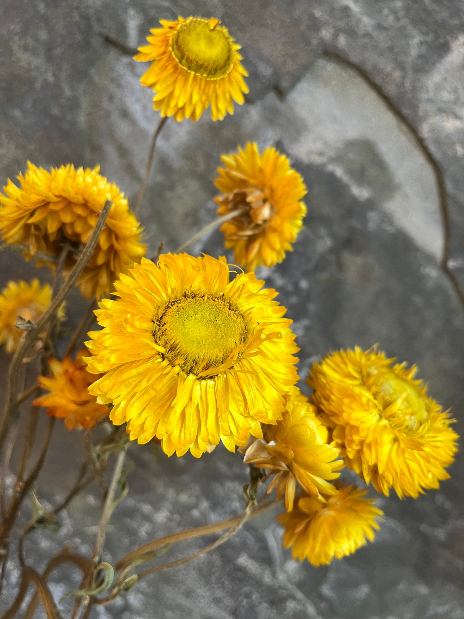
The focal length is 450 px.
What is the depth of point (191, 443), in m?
0.095
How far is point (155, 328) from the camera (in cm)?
10.2
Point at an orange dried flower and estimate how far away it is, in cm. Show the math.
Location: (71, 393)
Edge pixels: (57, 359), (85, 429)
Apparent span = sqrt((85 - 57)^2 + (429 - 359)^2) = 75 px
Actual span: about 2.1 cm
Distance from the camera = focal length * actual span / apparent span = 450 * 2.1 / 75 = 12.6 cm
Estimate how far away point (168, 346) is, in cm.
10.1
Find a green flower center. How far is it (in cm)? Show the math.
Location: (200, 332)
Edge pixels: (156, 338), (245, 326)
Apparent span = sqrt((245 - 156)^2 + (338 - 326)^2) = 90 px
Actual span: about 2.1 cm
Distance from the camera = focal length * actual span / apparent span = 450 * 2.1 / 90 = 10.5 cm
